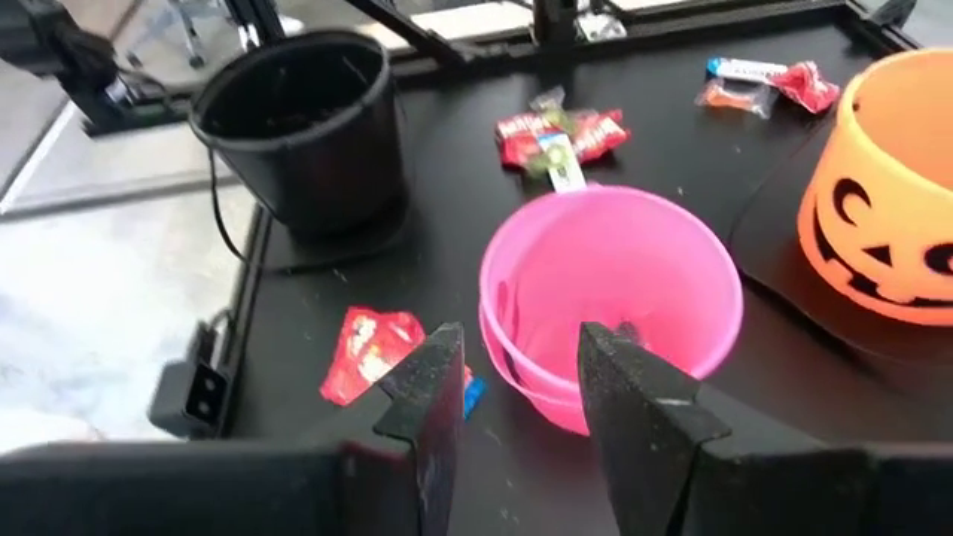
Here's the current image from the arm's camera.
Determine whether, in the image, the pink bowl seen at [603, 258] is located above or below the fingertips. Above.
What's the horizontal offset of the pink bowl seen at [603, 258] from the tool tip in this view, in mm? 82 millimeters right.
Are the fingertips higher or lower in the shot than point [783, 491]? Higher.
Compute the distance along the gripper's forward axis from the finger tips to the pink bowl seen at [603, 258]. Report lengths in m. Roughly 0.24 meters.
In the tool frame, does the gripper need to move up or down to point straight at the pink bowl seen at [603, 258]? Down.
